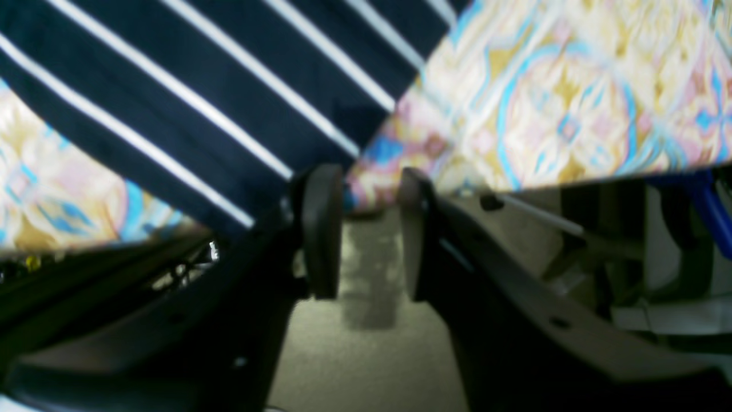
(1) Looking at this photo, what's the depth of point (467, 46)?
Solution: It's roughly 15.3 centimeters from the lens.
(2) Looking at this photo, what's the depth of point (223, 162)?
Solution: It's roughly 12.9 centimeters from the lens.
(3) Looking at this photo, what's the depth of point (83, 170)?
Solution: It's roughly 12.0 centimeters from the lens.
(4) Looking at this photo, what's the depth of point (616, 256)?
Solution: It's roughly 88.8 centimeters from the lens.
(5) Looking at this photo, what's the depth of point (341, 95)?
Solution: It's roughly 13.8 centimeters from the lens.
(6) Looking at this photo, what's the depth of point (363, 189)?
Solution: It's roughly 14.6 centimeters from the lens.
